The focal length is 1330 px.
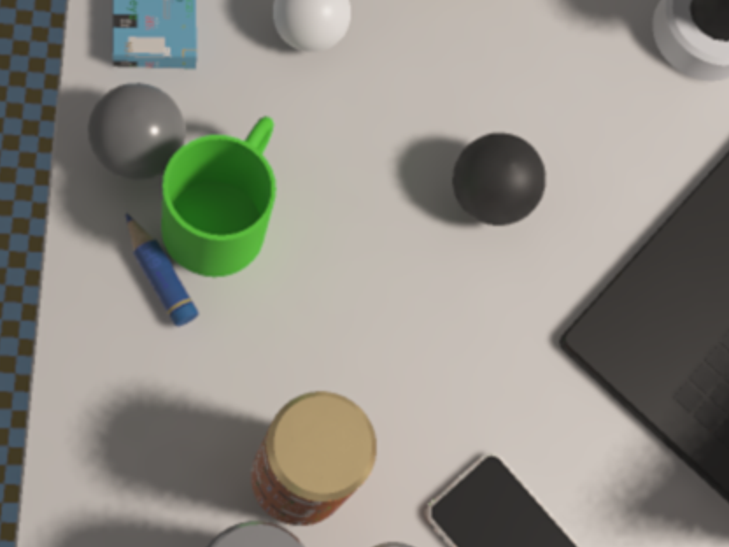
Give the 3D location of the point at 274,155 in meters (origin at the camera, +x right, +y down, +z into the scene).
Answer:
(-0.065, -0.086, 0.968)

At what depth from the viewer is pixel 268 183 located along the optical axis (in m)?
0.886

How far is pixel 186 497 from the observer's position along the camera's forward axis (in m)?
0.883

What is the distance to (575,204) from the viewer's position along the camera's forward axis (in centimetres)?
99.5

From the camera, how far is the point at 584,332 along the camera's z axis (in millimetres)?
951

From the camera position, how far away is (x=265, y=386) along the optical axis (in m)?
0.914

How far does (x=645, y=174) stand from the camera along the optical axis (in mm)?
1012

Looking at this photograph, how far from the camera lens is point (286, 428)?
783mm

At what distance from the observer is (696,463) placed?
0.935m

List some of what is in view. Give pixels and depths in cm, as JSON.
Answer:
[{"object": "box", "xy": [153, 21], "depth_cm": 96.3}]

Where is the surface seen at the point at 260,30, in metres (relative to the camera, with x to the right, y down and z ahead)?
(-0.078, -0.181, 0.997)
